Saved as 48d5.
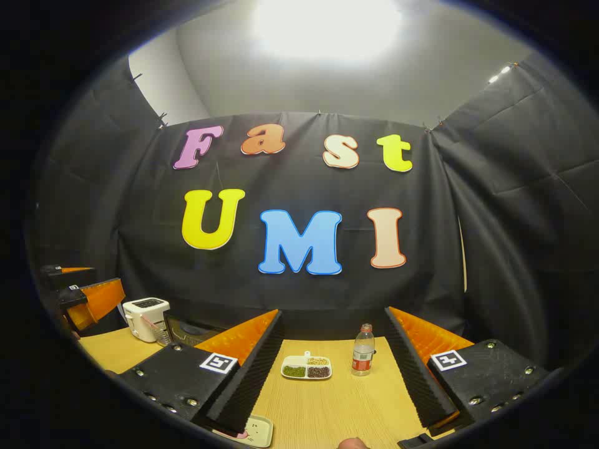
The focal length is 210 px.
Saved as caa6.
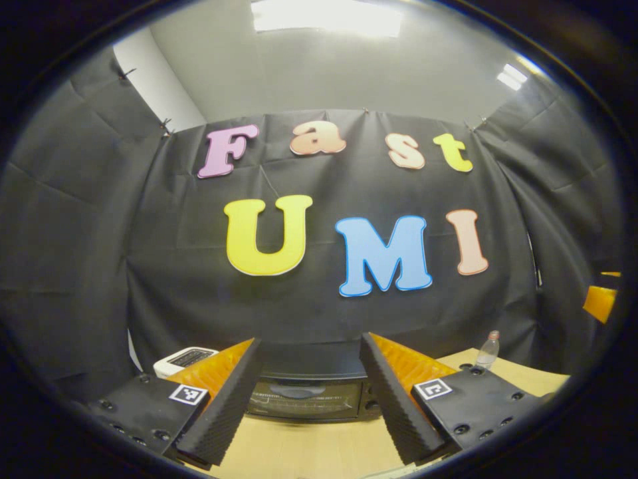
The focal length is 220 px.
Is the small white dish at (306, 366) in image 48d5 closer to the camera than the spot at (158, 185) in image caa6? Yes.
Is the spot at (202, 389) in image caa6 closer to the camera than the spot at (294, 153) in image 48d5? Yes.
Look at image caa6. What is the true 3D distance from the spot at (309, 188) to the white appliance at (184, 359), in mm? 834 millimetres.
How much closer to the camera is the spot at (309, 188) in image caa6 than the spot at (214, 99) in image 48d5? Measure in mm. 1078 millimetres.
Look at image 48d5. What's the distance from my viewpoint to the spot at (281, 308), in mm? 768 millimetres.
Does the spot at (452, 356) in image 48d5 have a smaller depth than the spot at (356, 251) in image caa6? Yes.
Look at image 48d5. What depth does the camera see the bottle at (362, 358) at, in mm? 432 millimetres.
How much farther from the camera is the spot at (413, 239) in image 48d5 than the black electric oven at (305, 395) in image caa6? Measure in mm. 485 millimetres.
